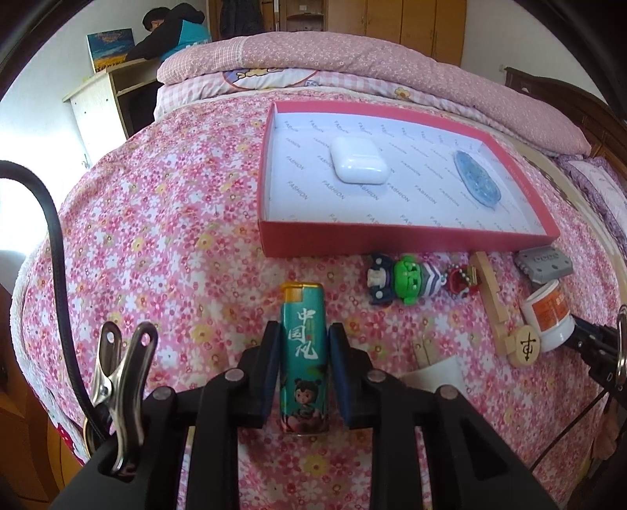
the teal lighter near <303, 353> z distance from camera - 10.6 cm.
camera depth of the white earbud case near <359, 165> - 16.5 cm.
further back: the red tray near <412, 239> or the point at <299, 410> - The red tray near <412, 239>.
